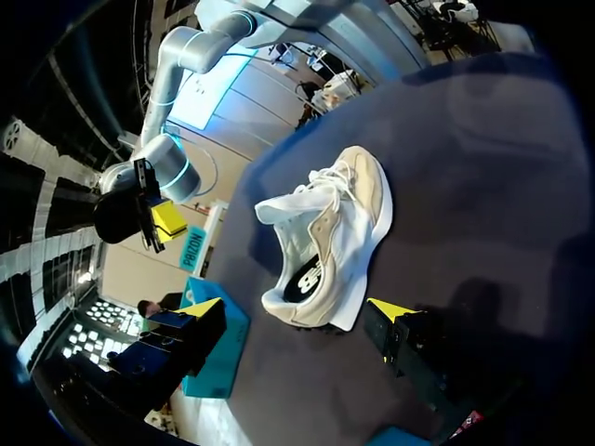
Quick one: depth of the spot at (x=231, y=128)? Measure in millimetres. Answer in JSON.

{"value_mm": 2063}

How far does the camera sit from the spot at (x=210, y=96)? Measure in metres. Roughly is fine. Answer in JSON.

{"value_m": 1.48}

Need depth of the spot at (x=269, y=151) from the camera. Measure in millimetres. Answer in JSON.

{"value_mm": 842}

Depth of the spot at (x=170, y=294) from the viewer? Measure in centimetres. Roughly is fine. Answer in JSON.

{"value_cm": 170}

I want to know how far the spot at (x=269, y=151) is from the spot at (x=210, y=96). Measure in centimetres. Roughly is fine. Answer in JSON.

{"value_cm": 135}

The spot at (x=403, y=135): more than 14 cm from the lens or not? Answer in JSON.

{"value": true}

